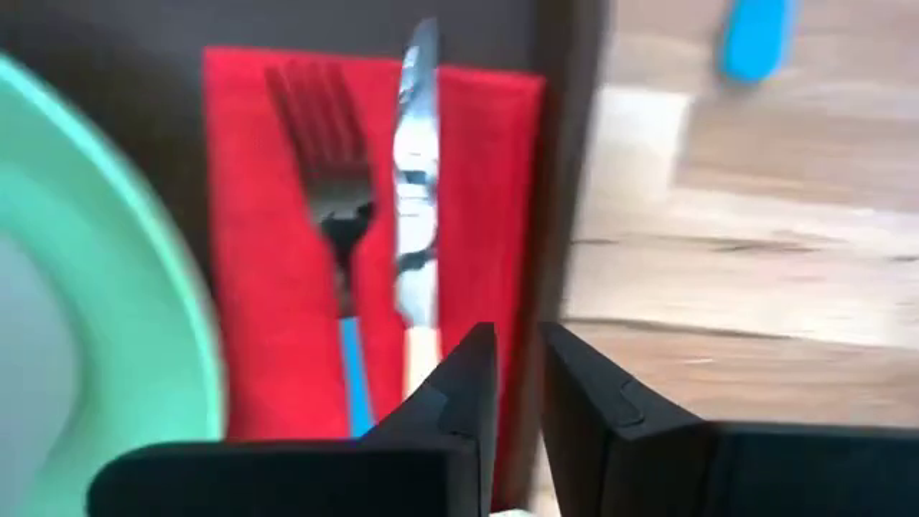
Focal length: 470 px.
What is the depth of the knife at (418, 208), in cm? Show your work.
Actual span ~ 1.5 cm
Edge pixels: (397, 208), (437, 208)
Apparent span = 437 - 397 = 40 px
Distance from the camera = focal length * actual span / apparent span = 470 * 1.5 / 40 = 17.6 cm
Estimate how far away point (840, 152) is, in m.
0.158
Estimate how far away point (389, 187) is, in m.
0.173
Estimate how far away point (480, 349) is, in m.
0.086
